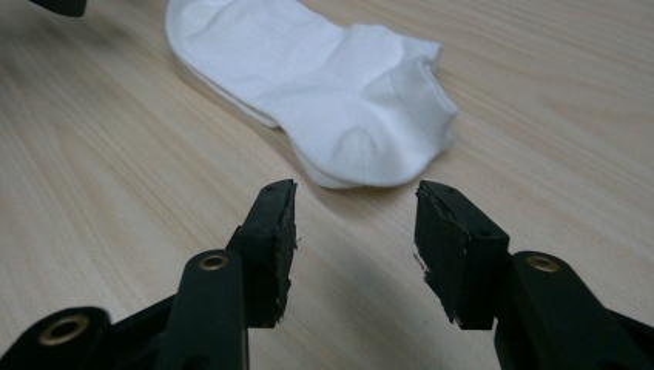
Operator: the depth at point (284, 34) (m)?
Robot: Maybe 0.197 metres.
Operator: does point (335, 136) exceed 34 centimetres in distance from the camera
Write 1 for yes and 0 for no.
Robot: 0
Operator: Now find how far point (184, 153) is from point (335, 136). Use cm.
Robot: approx 7.5 centimetres
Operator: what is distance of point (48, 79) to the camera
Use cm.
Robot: Roughly 19.7 centimetres.
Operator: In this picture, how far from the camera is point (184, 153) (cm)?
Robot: Maybe 16.4 centimetres.
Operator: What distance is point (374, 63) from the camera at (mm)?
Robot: 169 millimetres or so.
